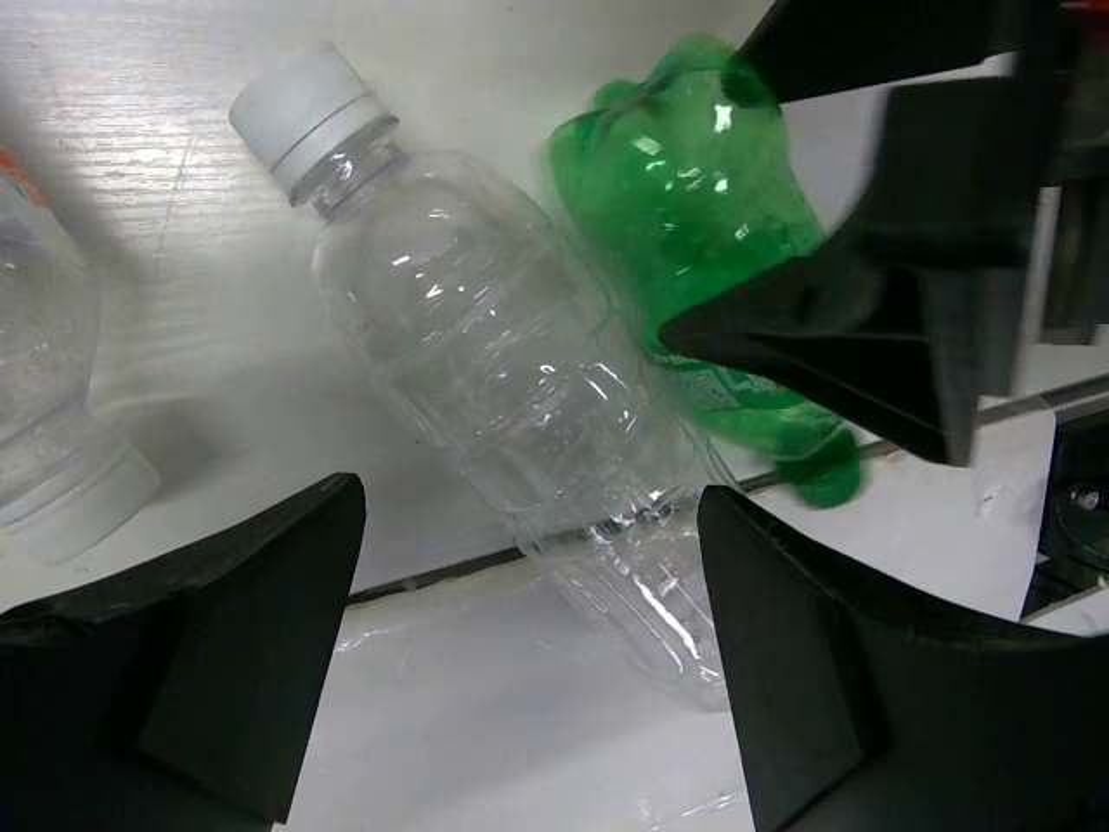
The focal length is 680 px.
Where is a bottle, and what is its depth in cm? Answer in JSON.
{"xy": [487, 333], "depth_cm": 15.9}
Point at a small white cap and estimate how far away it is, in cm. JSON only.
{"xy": [309, 103], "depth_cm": 14.5}
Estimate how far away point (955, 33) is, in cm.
16.5
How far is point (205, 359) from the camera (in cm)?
18.4
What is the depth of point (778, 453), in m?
0.228
